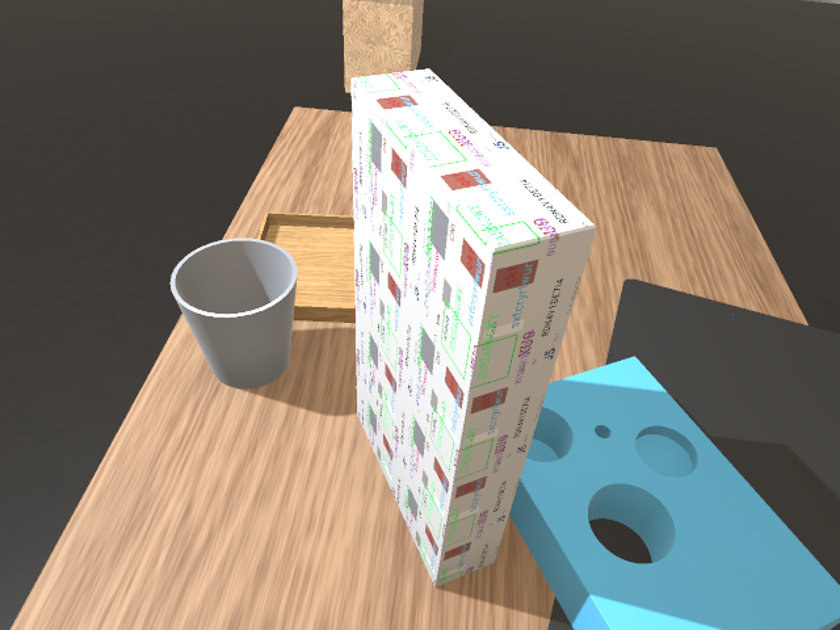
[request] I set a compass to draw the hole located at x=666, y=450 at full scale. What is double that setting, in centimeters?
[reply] 3.8
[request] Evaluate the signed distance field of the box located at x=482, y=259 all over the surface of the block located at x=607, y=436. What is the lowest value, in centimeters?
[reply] 2.4
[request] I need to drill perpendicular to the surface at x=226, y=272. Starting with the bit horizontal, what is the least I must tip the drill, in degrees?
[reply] 9
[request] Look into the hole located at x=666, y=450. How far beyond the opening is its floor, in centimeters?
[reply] 0.9
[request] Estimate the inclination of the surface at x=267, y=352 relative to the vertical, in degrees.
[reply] 8
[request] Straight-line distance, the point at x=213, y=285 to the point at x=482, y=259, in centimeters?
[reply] 30.9
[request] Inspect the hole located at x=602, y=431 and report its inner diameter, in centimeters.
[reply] 1.0
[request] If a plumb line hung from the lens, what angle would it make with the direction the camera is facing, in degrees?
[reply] 47
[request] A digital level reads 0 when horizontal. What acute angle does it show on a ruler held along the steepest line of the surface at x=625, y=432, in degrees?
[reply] 0
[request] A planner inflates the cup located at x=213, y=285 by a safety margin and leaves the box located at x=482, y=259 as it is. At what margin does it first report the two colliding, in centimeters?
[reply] 5.7
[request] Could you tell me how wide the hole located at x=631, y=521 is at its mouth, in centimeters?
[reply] 4.9
